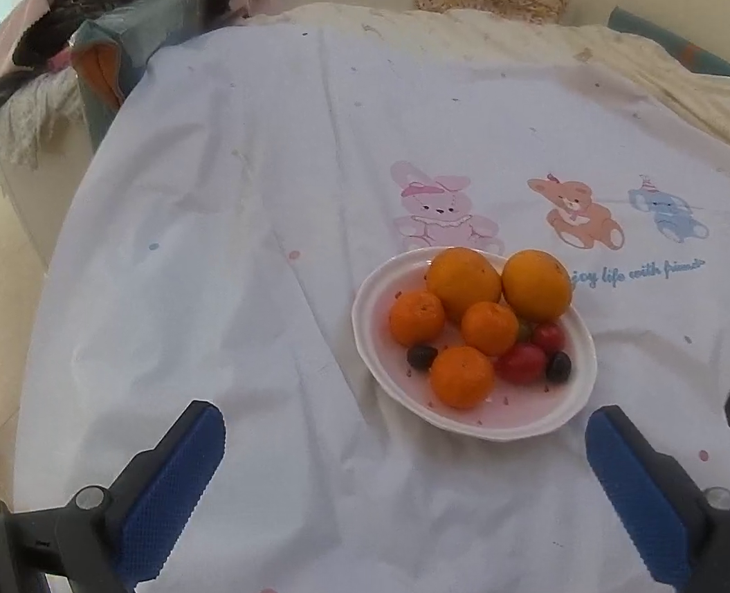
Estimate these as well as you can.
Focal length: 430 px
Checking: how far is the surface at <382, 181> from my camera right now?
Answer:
45.9 cm
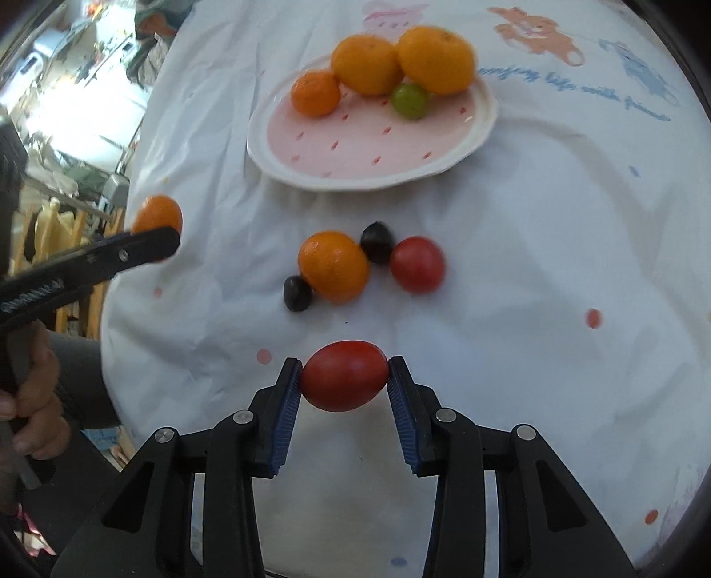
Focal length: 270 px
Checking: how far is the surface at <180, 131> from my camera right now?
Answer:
24.7 cm
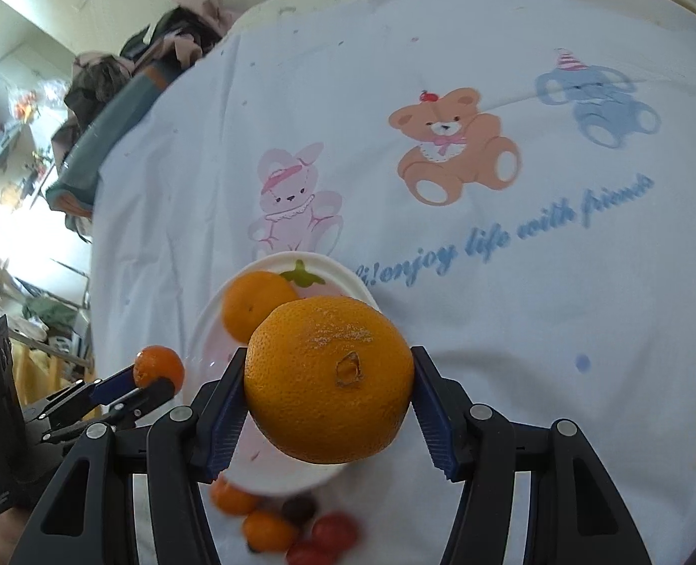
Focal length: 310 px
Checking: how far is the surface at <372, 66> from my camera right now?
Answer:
31.8 cm
